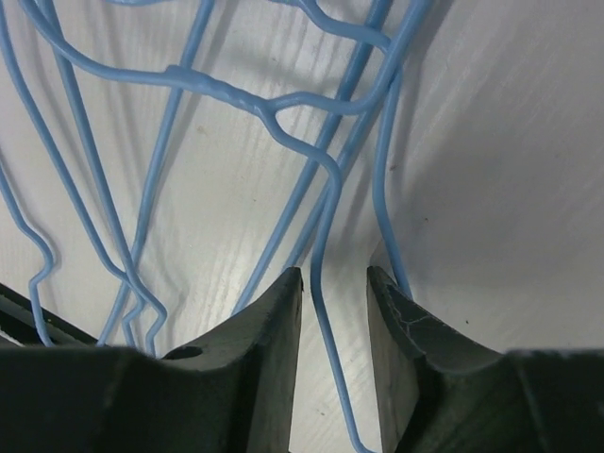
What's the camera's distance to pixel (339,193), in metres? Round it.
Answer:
0.14 metres
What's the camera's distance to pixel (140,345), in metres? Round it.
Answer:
0.23 metres
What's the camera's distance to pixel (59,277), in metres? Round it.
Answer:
0.22 metres
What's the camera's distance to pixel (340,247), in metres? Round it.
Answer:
0.15 metres
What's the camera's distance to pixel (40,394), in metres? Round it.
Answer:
0.03 metres
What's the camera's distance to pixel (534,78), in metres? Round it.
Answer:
0.10 metres
